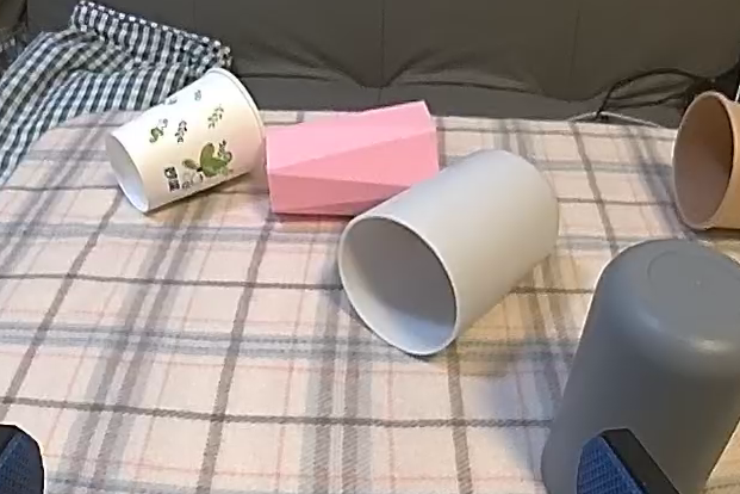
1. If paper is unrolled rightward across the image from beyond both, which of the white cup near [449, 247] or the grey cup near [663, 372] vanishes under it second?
The grey cup.
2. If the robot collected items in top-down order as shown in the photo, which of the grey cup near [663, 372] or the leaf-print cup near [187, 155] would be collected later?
The grey cup.
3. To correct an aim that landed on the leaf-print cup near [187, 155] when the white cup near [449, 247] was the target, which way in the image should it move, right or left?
Right.
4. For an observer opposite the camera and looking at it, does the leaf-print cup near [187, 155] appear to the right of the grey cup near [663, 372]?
Yes.
